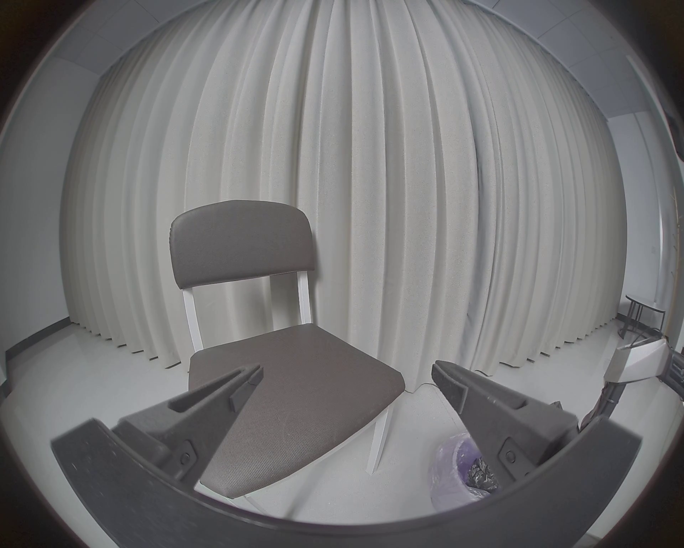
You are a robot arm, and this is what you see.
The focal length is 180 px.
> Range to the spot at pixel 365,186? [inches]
24.8 inches
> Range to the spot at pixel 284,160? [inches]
22.7 inches
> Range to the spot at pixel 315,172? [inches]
23.4 inches
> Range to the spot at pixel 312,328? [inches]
21.1 inches
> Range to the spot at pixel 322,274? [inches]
25.3 inches
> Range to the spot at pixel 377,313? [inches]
26.7 inches
